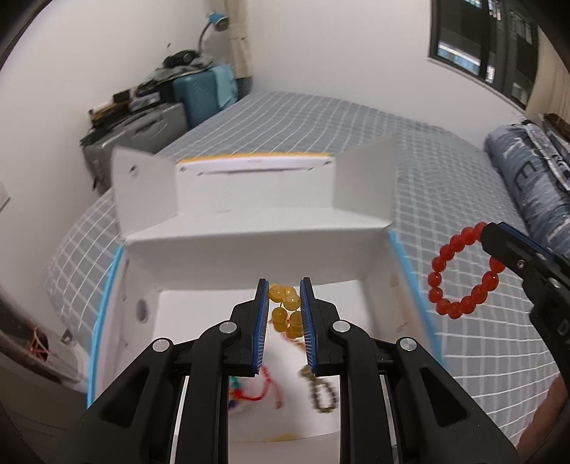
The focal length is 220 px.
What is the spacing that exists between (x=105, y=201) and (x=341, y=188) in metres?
0.591

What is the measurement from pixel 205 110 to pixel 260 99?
0.309 meters

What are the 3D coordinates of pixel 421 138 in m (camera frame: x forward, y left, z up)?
(0.793, -0.639, 0.442)

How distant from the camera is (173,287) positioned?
29.4 centimetres

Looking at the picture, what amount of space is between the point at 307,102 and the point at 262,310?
1.103 metres

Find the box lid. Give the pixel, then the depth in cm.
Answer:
(257, 186), 43.9 cm

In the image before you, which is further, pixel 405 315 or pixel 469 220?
pixel 469 220

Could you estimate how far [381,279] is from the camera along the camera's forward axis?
0.877 ft

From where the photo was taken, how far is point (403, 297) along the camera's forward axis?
211 millimetres

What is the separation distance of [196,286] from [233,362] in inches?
10.17

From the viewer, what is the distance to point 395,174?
23.5 cm

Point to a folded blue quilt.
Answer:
(527, 178)

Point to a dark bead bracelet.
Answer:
(322, 393)

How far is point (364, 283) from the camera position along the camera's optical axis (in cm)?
32.3

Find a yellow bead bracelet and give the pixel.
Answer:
[285, 311]

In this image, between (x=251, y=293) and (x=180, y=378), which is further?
(x=251, y=293)

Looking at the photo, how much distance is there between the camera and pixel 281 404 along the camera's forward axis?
0.204m

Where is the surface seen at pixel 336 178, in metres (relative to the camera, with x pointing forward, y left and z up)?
(0.444, -0.113, 0.117)

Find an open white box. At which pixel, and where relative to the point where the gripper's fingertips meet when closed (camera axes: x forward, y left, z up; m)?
[249,246], offset (0.115, 0.037, 0.021)

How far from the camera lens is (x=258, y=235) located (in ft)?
0.767

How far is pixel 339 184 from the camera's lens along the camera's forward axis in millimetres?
424

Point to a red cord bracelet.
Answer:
[265, 389]
